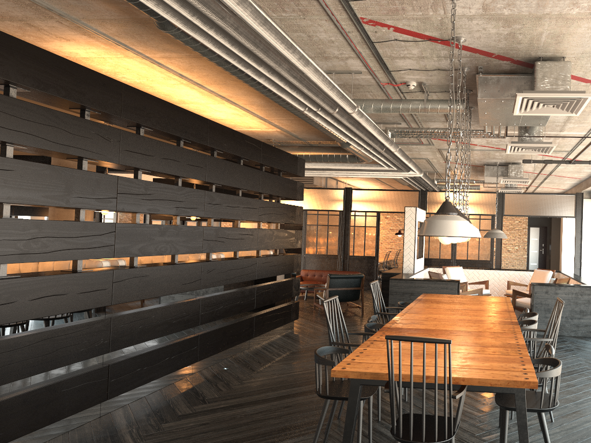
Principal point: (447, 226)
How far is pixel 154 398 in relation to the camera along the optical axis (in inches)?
172

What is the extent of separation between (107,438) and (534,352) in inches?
131

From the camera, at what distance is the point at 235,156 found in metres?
5.87

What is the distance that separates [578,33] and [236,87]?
3657 mm

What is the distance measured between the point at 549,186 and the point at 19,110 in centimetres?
1225

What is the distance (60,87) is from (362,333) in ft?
9.37

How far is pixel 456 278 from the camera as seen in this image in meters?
10.5

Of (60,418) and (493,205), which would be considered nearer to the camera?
(60,418)

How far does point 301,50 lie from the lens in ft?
10.5

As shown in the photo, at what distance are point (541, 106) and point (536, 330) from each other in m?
2.04

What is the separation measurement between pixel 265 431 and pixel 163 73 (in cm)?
360

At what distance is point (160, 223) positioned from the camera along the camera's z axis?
14.0 metres

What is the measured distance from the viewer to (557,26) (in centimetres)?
346

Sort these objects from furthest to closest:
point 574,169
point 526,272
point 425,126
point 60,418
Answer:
1. point 526,272
2. point 574,169
3. point 425,126
4. point 60,418

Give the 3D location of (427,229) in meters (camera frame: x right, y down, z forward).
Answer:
(-0.12, 0.02, 2.91)

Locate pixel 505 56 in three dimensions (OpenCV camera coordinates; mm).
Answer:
(489, -1441, 4077)

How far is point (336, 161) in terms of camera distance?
8086 mm

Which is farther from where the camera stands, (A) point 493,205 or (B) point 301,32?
(A) point 493,205

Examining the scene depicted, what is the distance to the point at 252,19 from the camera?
2.61 meters

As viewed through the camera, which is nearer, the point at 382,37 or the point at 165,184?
the point at 382,37

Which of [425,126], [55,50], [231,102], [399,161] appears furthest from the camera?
[399,161]

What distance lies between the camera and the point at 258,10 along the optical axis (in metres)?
2.61

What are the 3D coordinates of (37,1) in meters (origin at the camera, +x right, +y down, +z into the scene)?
(-2.82, -1.54, 3.29)
